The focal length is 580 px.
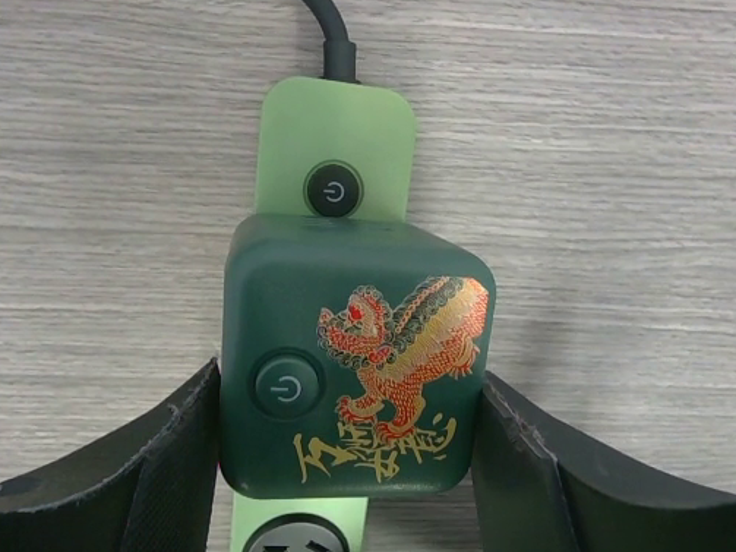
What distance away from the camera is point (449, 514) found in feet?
0.752

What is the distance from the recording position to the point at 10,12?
0.185 m

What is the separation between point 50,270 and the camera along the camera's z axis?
200 millimetres

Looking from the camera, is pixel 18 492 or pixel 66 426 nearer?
pixel 18 492

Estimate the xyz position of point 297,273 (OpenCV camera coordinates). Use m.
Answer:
(-0.014, -0.001, 0.116)

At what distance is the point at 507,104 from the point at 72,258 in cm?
16.1

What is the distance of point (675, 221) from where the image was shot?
0.215 meters

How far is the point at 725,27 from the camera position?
0.204 metres

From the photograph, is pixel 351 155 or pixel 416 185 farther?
pixel 416 185

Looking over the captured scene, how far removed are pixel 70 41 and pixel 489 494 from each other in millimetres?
186

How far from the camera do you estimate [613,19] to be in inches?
7.89

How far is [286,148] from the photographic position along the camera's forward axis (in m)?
0.166

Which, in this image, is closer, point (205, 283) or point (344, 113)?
point (344, 113)

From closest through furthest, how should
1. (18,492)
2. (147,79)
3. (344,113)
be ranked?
1. (18,492)
2. (344,113)
3. (147,79)

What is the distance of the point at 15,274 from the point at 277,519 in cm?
12.4

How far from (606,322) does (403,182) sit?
10.5cm

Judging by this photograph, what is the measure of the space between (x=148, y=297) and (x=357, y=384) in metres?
0.114

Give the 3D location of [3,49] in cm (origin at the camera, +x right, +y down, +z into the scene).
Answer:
(-11.8, -7.3, 18.7)

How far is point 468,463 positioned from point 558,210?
11.5 cm

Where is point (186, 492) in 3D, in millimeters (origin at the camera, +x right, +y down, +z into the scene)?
(-34, 40, 105)

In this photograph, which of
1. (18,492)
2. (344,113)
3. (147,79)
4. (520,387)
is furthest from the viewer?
(520,387)

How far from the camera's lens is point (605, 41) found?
20.2 centimetres

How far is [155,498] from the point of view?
0.291 feet
